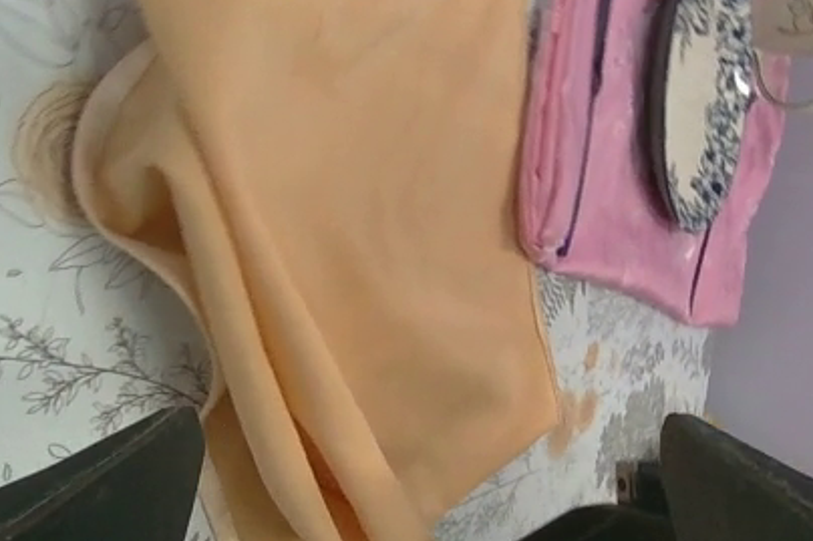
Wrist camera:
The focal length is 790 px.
(1) Sideways move to line up with the cloth at (x=300, y=155), please.
Solution: 46 mm to the left
(2) How far ahead of the fingertips, in the direction they point, is the cloth at (x=300, y=155)?
Solution: ~141 mm
